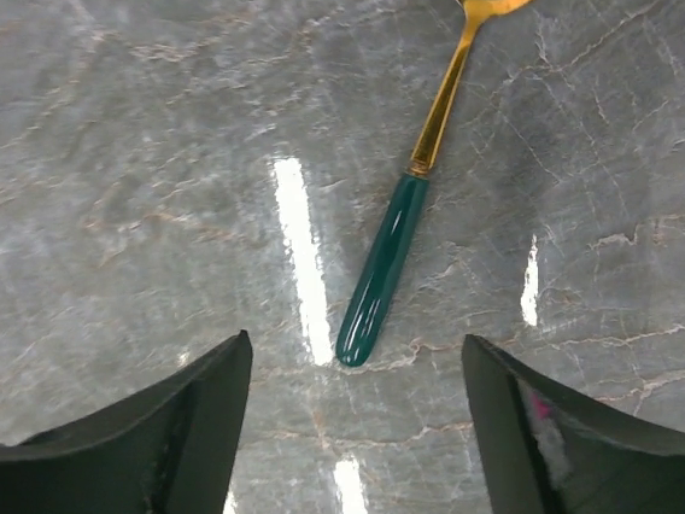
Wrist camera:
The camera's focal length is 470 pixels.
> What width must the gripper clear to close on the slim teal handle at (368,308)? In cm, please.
1.4 cm.
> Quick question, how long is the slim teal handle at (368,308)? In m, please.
0.083 m.
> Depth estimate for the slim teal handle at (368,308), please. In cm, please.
19.0 cm.
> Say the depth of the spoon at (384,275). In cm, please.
18.4 cm.
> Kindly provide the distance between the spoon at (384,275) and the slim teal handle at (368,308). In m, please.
0.015 m.
